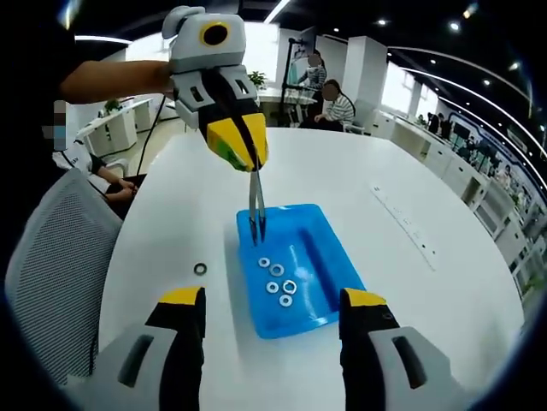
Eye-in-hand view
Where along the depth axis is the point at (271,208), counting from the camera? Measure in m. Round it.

Around 0.25 meters

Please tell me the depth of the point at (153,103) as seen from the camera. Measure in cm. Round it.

Around 286 centimeters

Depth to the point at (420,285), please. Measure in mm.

Around 215 millimeters

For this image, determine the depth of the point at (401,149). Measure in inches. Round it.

Around 32 inches

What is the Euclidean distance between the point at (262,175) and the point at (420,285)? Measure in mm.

Around 408 millimeters

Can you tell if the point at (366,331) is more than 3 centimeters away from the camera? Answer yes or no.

Yes

